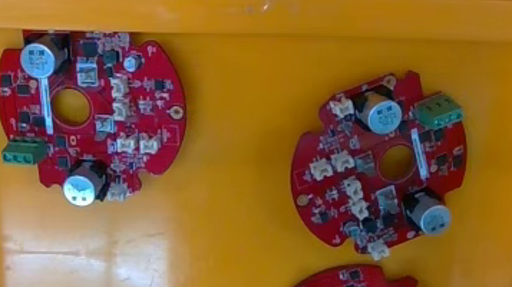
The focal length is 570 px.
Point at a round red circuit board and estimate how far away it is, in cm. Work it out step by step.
Location: (134, 121)
Opposite edges: (0, 116), (185, 116)
Size in pixels = 185 − 0 = 185 px
Real size ≈ 8.9 cm
Distance from the camera = focal length × real size ÷ size in pixels = 570 × 8.9 ÷ 185 = 27.4 cm
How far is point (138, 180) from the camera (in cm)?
26.9
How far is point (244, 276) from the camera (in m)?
0.303
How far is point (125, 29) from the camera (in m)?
0.193
